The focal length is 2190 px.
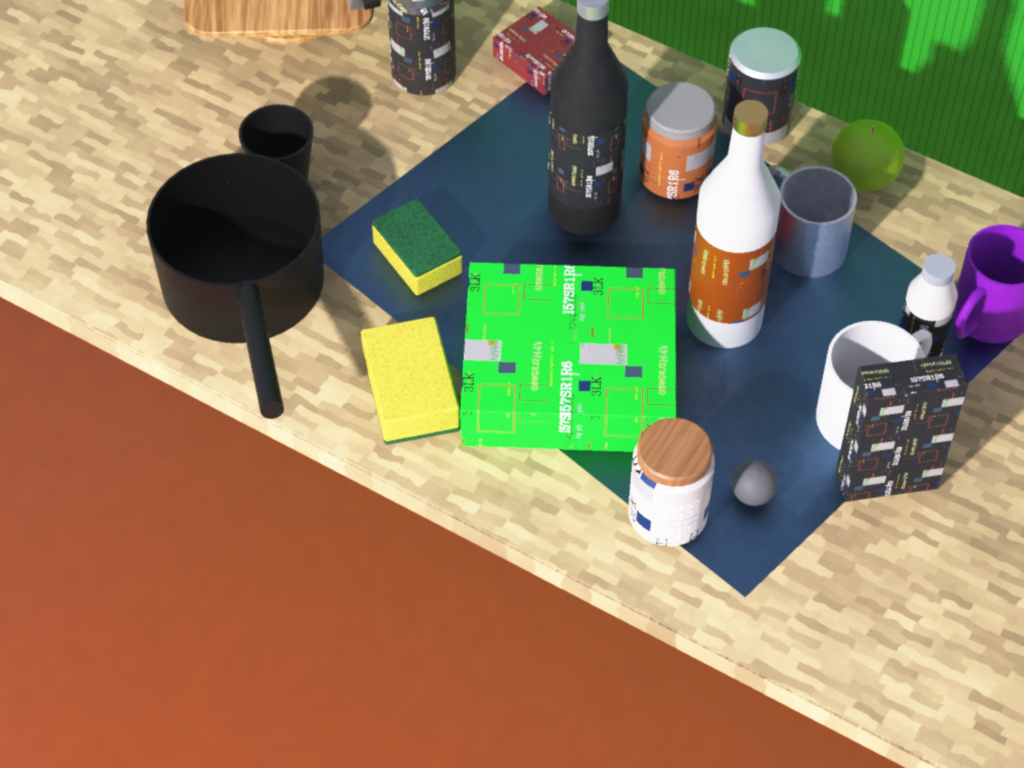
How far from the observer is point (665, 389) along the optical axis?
206.6cm

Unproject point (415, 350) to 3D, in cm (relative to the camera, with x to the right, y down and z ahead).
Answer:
(-9.3, -3.2, 211.7)

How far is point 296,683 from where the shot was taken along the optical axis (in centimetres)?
298.3

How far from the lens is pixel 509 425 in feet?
6.78

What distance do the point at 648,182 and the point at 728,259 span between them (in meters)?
0.24

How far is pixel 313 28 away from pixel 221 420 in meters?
1.06

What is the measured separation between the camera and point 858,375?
195.1 cm

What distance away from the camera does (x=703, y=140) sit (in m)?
2.21

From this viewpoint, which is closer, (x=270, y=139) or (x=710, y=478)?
(x=710, y=478)

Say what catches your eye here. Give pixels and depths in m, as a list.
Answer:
- can (763, 78): 2.236 m
- box (534, 47): 2.366 m

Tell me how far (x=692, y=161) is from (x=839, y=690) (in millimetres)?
584

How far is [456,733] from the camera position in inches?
115.71

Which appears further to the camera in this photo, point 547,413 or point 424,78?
point 424,78

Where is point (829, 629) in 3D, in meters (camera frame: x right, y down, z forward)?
(0.288, 0.223, 1.983)

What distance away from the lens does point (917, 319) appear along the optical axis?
2.09 m

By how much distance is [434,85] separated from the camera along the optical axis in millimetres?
2349

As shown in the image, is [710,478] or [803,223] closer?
[710,478]

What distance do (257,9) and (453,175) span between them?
27.1cm
